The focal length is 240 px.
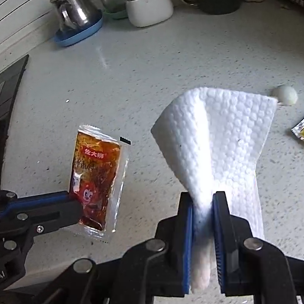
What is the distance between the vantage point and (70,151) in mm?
299

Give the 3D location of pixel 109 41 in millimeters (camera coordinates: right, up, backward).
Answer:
(-90, 207, -410)

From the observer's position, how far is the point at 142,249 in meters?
0.083

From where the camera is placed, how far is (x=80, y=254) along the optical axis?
0.746 ft

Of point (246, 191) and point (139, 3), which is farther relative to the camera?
point (139, 3)

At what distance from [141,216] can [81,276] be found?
156 millimetres

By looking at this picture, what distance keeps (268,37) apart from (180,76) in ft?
0.493

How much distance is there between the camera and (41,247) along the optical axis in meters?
0.246

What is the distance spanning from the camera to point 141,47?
0.363 m

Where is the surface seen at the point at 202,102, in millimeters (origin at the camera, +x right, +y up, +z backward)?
(25, 25, -116)

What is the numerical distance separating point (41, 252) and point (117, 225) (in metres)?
0.113

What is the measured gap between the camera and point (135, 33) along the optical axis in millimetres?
395

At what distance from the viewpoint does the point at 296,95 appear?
22.8 centimetres

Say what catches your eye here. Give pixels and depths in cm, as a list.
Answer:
- white paper towel (220, 138): 11.9 cm

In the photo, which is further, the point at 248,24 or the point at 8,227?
the point at 248,24

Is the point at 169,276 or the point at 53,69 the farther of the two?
the point at 53,69

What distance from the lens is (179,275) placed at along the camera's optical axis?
0.234 feet

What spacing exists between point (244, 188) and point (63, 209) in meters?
0.121
